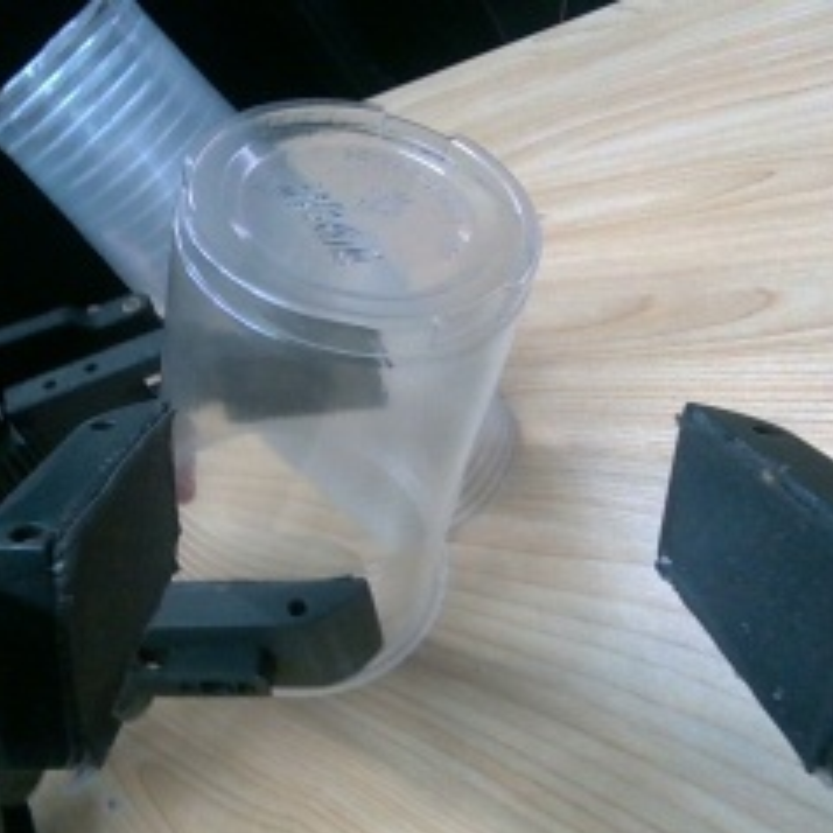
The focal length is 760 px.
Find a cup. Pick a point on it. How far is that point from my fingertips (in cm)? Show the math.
Where the fingertips would meet: at (405, 463), depth ~ 11.2 cm
Cup: at (358, 243), depth ~ 10.4 cm
Ahead = object depth - fingertip depth = 10.4 - 11.2 = -0.8 cm
Right of the fingertips ~ -0.7 cm
Down from the fingertips ~ -3.0 cm
Total distance = sqrt(ahead**2 + right**2 + down**2) = sqrt((-0.8)**2 + (-0.7)**2 + (-3.0)**2) = 3.2 cm
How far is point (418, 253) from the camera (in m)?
0.103
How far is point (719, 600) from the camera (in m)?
0.090
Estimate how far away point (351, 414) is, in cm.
10.8
